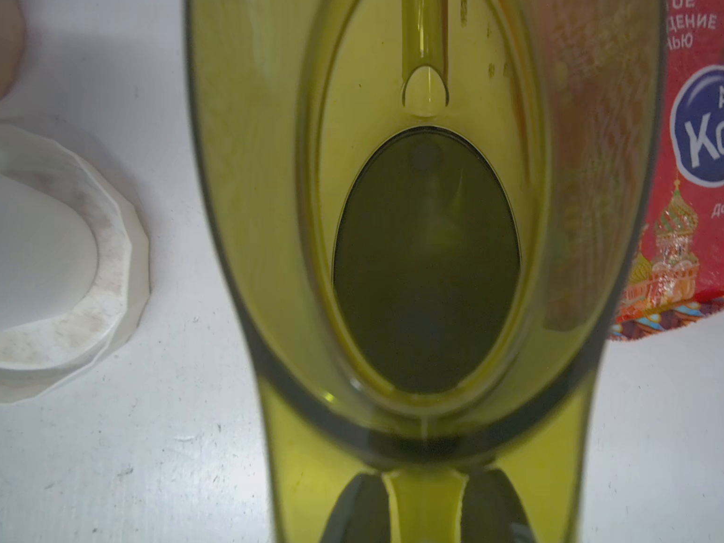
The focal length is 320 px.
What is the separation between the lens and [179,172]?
21.8 cm

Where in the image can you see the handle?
(426, 500)

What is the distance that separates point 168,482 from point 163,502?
12 mm

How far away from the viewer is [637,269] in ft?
0.566

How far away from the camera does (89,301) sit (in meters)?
0.196

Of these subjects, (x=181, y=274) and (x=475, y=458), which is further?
(x=181, y=274)

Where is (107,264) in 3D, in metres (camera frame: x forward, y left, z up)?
(0.196, 0.138, 0.003)

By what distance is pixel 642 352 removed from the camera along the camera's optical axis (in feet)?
0.671

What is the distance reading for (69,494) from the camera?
0.213m

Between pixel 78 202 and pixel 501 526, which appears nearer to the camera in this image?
pixel 501 526

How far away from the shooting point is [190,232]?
0.217 meters

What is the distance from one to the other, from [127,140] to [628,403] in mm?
376

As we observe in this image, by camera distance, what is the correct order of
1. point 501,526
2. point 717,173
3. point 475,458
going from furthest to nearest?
point 717,173
point 475,458
point 501,526

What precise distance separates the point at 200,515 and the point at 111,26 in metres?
0.286

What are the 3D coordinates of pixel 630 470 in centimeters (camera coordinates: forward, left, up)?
(20.2, -19.7, -13.7)

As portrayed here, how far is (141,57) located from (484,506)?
282mm

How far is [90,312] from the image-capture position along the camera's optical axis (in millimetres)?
201

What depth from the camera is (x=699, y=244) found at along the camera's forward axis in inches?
6.53
